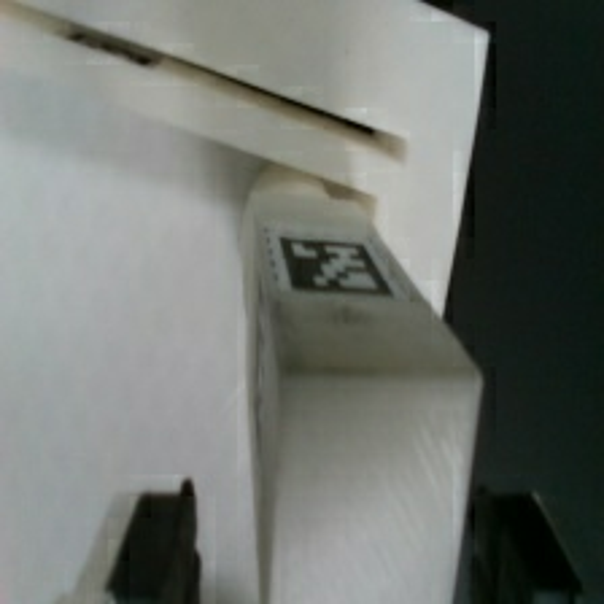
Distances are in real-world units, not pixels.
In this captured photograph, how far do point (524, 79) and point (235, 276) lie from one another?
4.28 inches

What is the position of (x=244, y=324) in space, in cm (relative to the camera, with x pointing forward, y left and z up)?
(14.8, 2.2, -0.5)

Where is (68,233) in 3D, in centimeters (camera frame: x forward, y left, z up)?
(13.2, 7.3, 1.1)

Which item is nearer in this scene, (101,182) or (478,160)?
(101,182)

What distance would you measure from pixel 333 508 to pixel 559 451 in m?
0.166

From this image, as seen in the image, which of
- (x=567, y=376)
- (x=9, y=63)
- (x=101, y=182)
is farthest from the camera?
(x=567, y=376)

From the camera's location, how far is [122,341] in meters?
0.142

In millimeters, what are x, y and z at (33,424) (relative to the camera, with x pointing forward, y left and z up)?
(141, 90, -24)

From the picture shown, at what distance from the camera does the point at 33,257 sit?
0.132m

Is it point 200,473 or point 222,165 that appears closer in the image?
point 222,165

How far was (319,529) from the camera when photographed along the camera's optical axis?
2.51 inches

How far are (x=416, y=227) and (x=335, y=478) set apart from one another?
0.073 m

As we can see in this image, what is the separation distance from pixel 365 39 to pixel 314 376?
0.230 ft

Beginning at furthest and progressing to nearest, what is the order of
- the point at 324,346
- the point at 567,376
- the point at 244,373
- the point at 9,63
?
the point at 567,376 → the point at 244,373 → the point at 9,63 → the point at 324,346

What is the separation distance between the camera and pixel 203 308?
145mm

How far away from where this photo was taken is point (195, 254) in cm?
14.0

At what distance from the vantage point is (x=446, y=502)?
6.7 centimetres

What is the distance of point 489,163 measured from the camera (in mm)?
155

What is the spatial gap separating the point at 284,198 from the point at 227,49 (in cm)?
2.6

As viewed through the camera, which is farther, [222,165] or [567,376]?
[567,376]

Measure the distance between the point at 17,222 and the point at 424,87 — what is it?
0.400 feet

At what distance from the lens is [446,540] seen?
68 mm

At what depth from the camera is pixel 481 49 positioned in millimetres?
118
